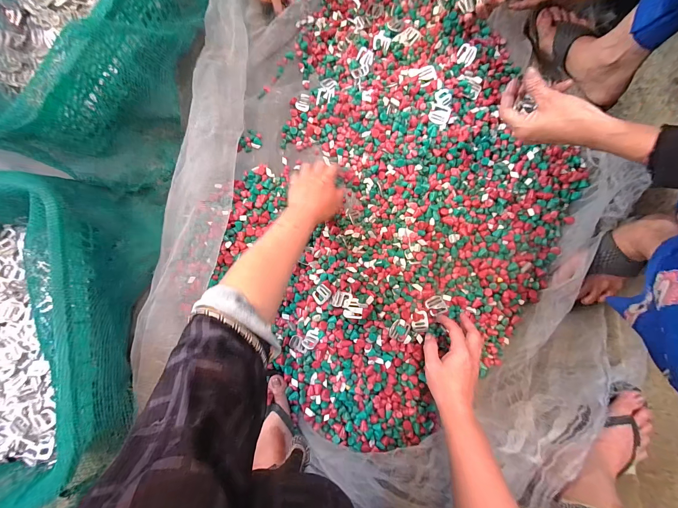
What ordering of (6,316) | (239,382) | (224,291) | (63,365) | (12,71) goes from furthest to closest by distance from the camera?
(12,71) → (6,316) → (63,365) → (224,291) → (239,382)

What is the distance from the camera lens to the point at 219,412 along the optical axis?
0.616 ft

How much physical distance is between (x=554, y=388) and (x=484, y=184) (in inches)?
14.00

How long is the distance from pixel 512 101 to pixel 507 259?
0.801 ft

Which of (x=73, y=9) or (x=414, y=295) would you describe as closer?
(x=414, y=295)

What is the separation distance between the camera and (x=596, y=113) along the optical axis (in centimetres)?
32.5

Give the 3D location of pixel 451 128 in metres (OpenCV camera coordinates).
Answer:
(0.206, -0.228, 0.524)

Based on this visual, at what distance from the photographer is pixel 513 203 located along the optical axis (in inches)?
20.26

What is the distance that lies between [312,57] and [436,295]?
0.520 m

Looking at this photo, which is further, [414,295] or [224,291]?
[414,295]

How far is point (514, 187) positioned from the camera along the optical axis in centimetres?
52.0

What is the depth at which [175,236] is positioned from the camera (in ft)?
1.484

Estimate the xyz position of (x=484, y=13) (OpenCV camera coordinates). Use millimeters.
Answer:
(249, -411, 492)

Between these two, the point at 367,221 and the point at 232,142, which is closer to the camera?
the point at 232,142

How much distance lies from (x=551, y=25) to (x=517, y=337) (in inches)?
22.85

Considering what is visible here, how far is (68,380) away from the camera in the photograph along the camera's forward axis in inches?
14.60

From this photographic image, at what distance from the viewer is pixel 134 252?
0.516m

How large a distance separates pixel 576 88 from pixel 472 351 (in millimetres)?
526

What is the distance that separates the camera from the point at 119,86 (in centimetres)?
54.0

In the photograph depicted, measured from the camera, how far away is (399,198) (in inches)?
20.25

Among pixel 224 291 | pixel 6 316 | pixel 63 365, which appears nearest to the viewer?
pixel 224 291

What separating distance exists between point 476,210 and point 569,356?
0.975ft

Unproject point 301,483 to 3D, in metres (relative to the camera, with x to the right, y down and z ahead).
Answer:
(-0.030, 0.186, 0.232)
